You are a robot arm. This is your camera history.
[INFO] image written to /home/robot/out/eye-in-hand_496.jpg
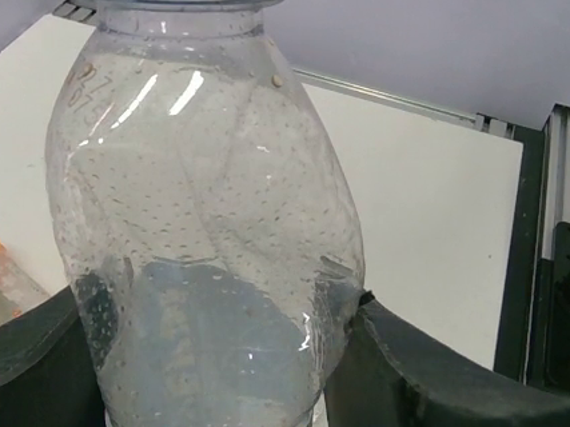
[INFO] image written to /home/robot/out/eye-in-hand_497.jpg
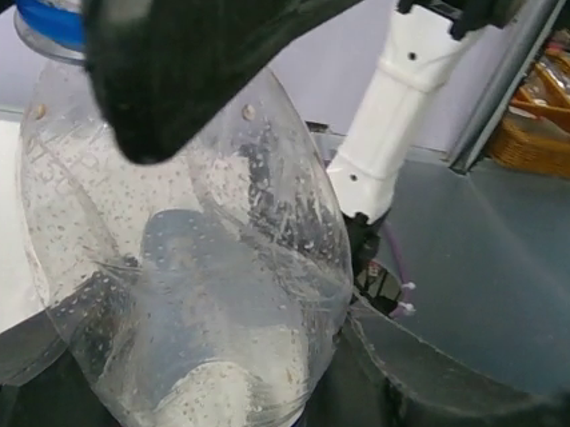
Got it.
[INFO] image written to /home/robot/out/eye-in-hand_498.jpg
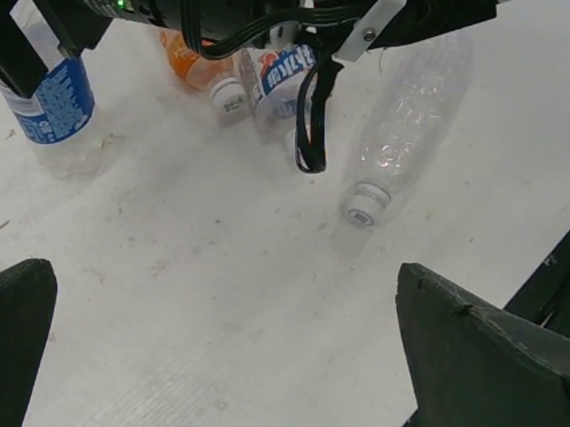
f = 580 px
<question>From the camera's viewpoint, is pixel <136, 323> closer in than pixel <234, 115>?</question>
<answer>Yes</answer>
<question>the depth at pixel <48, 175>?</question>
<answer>About 0.505 metres</answer>
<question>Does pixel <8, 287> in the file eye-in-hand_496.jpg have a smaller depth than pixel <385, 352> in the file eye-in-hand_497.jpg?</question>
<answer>No</answer>
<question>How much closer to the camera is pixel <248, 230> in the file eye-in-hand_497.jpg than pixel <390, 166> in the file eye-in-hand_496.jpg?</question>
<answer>0.609 metres</answer>
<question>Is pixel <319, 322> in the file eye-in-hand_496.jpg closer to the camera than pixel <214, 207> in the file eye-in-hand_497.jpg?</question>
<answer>No</answer>
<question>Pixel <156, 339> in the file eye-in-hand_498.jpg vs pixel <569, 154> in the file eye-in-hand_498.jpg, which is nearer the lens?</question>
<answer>Pixel <156, 339> in the file eye-in-hand_498.jpg</answer>
